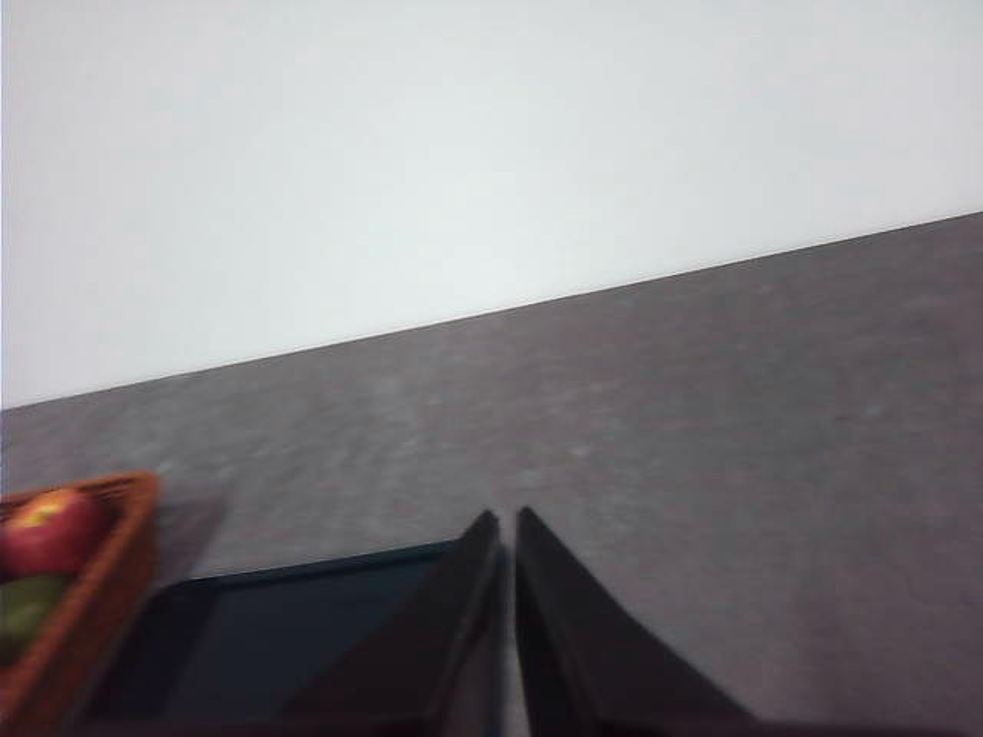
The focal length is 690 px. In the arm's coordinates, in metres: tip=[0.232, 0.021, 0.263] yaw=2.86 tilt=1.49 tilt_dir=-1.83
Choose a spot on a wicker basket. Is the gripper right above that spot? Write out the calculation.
Wicker basket: at (42, 684)
Going straight down, the gripper lands: below the image
Gap right in the image ≈ -0.343 m
Gap up in the image ≈ 0.188 m
Image right, in the arm's axes = (cos(yaw), sin(yaw)) = (cos(2.86), sin(2.86)) = (-0.961, 0.278)
Image up, in the arm's axes = (-sin(yaw), cos(yaw)) = (-0.278, -0.961)
Move = gap right × image right + gap up × image up = -0.343 × (-0.961, 0.278) + 0.188 × (-0.278, -0.961) = (0.277, -0.276) m
Target = tip + move = (0.232, 0.021) + (0.277, -0.276) = (0.509, -0.255) m
Distance to move = √(0.277² + (-0.276)²) = 0.391 m
Lined up (within 0.02 m)? 0.391 ≥ 0.02, so no
